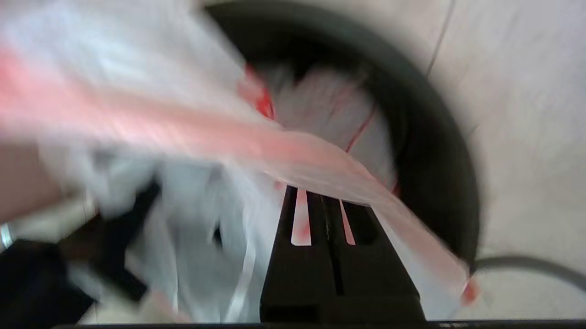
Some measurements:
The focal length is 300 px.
Say whether pixel column 486, row 71 is located less than 56 cm from the camera that shot this. (yes/no)
Yes.
Can you tell how far pixel column 514, row 125 is from the camera?
Somewhere near 35.4 cm.
Guess how far pixel column 563, row 164 is from the lens.
I'd estimate 35.1 cm.
Pixel column 530, row 219 is how far from the camera?
Estimated at 38.3 cm.
How far away from the viewer does pixel column 483, row 116 sit?
I'd say 36.1 cm.
Work out how far pixel column 562, row 276 is from the camera's viewpoint.
Estimated at 39.1 cm.
